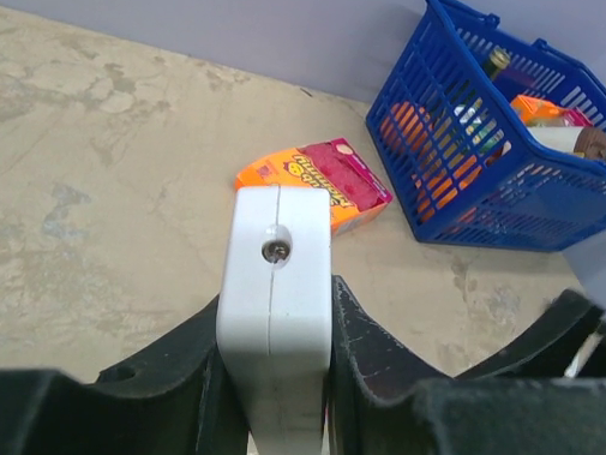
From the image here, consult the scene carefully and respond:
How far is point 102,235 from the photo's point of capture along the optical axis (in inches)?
15.78

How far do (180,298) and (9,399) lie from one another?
0.38 meters

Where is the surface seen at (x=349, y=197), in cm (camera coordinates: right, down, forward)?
(5.2, -3.4, 52.3)

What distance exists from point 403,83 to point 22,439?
650 mm

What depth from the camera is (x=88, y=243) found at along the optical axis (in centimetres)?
39.1

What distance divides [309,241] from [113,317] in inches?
12.72

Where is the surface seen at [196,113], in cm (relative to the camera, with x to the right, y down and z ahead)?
(-12.5, -13.3, 54.4)

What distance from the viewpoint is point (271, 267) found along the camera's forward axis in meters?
0.09

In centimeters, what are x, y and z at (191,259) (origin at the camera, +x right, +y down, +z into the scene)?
(-10.1, 2.9, 42.9)

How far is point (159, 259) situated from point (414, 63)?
418mm

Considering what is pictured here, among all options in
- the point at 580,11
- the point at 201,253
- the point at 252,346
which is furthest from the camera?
the point at 580,11

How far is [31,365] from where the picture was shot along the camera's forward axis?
0.32 metres

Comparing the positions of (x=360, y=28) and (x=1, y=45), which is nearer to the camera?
(x=1, y=45)

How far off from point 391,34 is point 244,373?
651mm

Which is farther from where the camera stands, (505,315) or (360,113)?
(360,113)

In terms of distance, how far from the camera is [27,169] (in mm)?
401

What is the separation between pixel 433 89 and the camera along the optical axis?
0.58 m

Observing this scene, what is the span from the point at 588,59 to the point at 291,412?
920mm

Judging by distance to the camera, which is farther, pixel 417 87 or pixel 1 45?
pixel 417 87

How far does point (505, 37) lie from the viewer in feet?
2.17

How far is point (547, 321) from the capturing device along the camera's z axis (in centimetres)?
22.4

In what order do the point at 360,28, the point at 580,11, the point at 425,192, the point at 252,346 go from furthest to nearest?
the point at 580,11 > the point at 360,28 > the point at 425,192 > the point at 252,346

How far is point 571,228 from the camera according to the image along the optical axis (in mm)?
671
